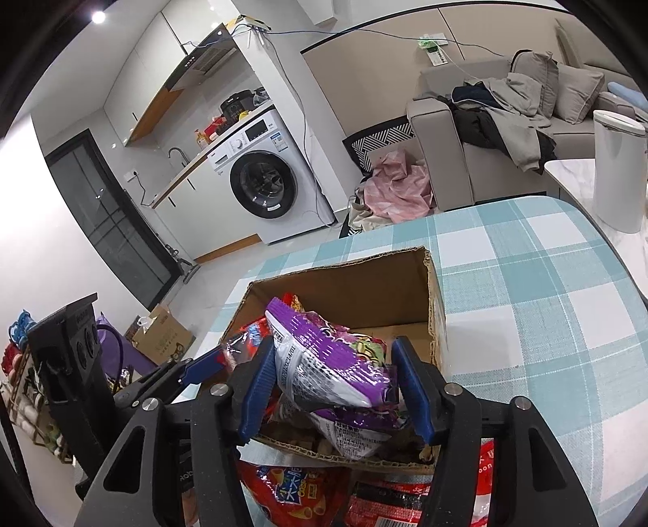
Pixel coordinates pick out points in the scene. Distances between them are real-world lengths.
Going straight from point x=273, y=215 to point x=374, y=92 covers 1.24 meters.
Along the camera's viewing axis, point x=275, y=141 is 1.33 meters out.
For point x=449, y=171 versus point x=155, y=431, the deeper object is point x=449, y=171.
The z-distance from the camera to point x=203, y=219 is 2.16 meters.
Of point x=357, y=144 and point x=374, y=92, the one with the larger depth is point x=357, y=144.
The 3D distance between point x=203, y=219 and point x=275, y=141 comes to 1.27 meters.
